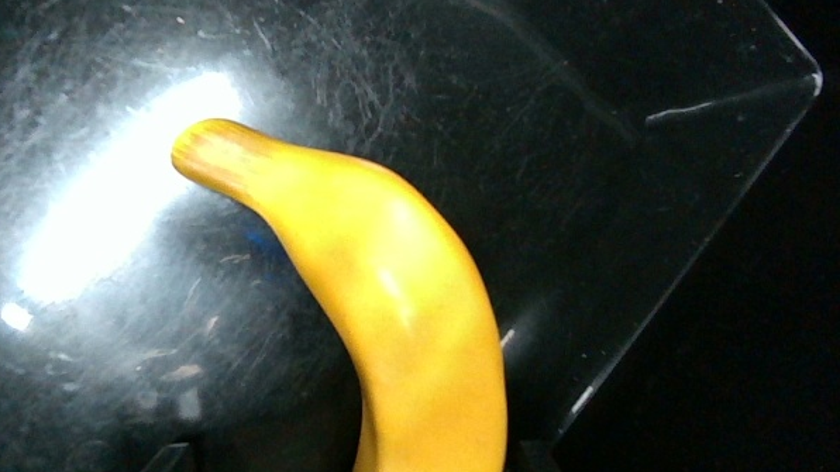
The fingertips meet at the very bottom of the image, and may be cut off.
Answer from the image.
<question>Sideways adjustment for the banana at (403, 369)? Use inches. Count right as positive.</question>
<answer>+0.5</answer>
